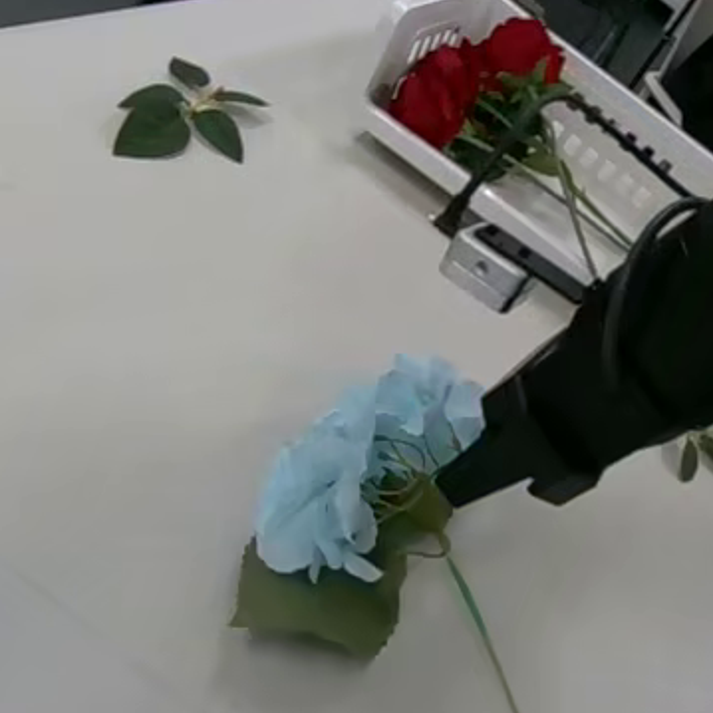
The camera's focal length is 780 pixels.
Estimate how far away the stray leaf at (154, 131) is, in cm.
58.8
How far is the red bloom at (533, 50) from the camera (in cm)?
78.0
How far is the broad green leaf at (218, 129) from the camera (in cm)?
63.5
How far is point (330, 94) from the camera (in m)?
0.76
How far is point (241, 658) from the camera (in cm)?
36.5
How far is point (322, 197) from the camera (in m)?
0.64
